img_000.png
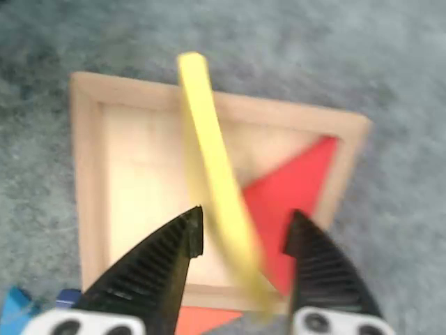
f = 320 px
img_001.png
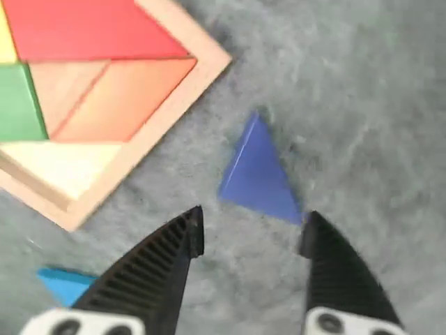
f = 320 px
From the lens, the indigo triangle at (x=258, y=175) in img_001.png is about 15.3 centimetres away.
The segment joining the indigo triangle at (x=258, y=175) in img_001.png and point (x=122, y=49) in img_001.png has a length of 8.1 centimetres.
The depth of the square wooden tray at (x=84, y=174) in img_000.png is 13.9 centimetres.
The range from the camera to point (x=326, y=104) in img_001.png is 14.2 centimetres.
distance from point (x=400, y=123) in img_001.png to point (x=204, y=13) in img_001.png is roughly 10.0 centimetres
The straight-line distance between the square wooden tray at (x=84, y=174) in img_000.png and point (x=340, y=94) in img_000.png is 11.6 centimetres.
